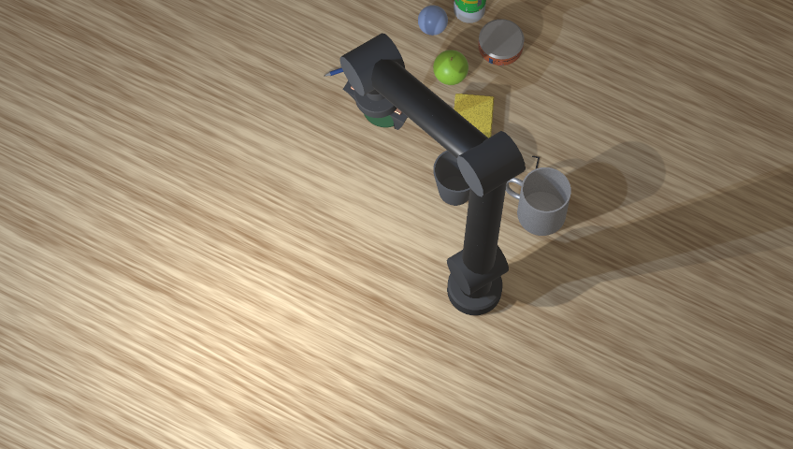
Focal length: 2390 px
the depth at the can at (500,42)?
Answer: Approximately 14.7 feet.
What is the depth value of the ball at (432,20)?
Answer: It's about 14.7 feet away.
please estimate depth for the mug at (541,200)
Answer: It's roughly 14.4 feet from the lens.
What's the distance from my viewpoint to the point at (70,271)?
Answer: That's 14.2 feet.
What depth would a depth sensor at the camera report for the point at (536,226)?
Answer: Somewhere near 14.2 feet.
